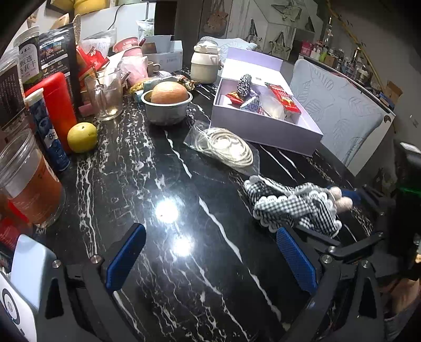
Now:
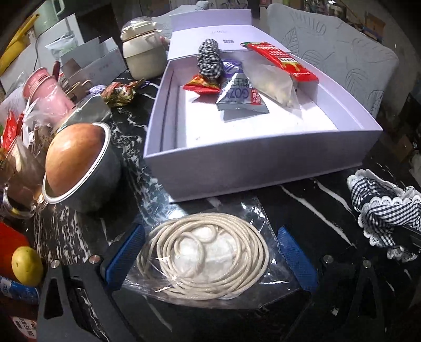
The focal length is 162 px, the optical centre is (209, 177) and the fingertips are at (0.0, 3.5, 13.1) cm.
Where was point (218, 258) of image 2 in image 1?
[235, 148]
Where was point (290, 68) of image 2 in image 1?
[285, 103]
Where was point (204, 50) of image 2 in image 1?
[243, 79]
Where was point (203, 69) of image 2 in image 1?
[239, 89]
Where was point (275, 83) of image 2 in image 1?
[273, 108]
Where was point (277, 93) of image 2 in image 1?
[273, 113]
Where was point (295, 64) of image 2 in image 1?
[289, 101]
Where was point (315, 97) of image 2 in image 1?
[296, 122]
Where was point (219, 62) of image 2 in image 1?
[248, 89]
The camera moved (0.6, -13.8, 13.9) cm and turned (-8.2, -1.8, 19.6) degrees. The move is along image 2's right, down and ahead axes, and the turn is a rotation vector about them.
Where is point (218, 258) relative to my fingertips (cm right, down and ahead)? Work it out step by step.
Match in image 1: (235, 148)
Lens distortion: small
With the camera's turn undone = (235, 148) rotated by (8.2, 1.8, -19.6) degrees = (225, 115)
Parallax in y = 115 − 258 = -143 px
Pixels from centre = 115 − 177 = -62 px
Depth = (focal length × move down − pixels from centre × move ahead) / parallax = (162 × (-13.8) − (-62) × 13.9) / (-143) = (-2235.6 − (-861.8)) / (-143) = -1373.8 / (-143) = 9.6 cm
Right of the camera ≈ 0.5 cm
Down from the camera ≈ 5.3 cm
Offset = (right, down, depth) − fingertips = (0.5, 5.3, 9.6) − (0.0, 3.5, 13.1) = (0.5, 1.8, -3.5) cm
Is that point where the fingertips would close? maybe
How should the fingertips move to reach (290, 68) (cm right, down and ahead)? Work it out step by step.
Match in image 1: (285, 103)
Lens distortion: too large to triangulate
Estimated depth ≈ 16.3 cm
Right of the camera ≈ 11.1 cm
Down from the camera ≈ -14.9 cm
Offset = (right, down, depth) − fingertips = (11.1, -14.9, 16.3) − (0.0, 3.5, 13.1) = (11.1, -18.4, 3.2) cm
Is that point where the fingertips would close? no
